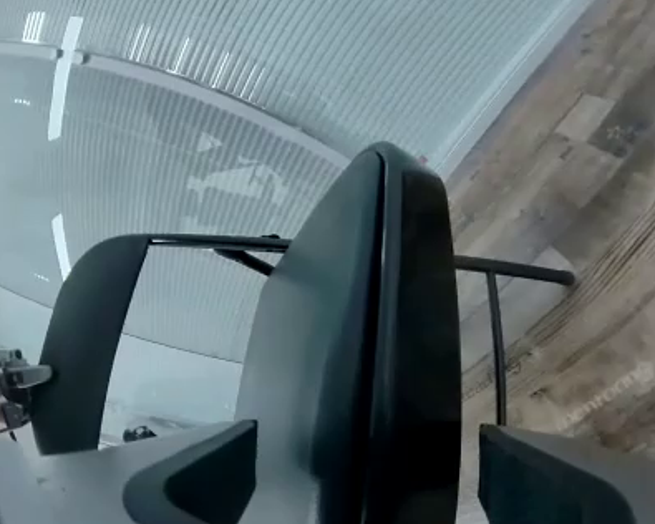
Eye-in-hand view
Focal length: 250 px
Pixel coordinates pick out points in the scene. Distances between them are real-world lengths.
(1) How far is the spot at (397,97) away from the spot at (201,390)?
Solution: Around 1867 mm, point to point.
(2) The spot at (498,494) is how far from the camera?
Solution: It's about 56 mm away.
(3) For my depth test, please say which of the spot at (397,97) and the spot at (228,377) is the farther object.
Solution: The spot at (228,377) is further.
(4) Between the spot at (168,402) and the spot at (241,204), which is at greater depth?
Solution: The spot at (168,402) is the more distant one.
